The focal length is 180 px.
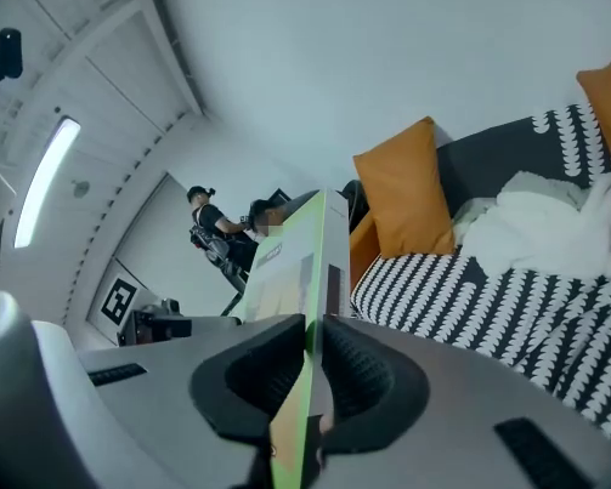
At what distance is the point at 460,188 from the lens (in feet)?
1.775

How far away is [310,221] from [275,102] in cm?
140.4

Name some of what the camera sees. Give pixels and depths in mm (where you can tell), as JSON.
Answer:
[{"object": "book", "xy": [290, 271], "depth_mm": 155}, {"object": "sofa", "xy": [529, 301]}]

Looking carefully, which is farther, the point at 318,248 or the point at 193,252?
the point at 193,252

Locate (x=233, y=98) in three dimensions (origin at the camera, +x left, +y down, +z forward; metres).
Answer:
(0.735, -1.422, 1.447)

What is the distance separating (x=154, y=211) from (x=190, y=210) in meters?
0.655

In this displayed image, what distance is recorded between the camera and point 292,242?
169 mm

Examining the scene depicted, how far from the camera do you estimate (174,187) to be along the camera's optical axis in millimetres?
2634

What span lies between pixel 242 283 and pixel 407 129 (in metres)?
1.745

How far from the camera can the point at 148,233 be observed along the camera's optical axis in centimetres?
262.5

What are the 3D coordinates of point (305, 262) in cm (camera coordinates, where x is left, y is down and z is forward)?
(0.0, 1.4, 14.4)

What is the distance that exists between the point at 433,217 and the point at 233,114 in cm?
229.8

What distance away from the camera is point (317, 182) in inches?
75.11

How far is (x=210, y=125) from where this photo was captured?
94.45 inches

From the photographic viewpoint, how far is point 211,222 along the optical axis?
160.9cm

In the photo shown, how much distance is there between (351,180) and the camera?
1356mm

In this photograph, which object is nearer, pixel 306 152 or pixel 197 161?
pixel 306 152

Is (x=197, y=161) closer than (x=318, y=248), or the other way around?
(x=318, y=248)
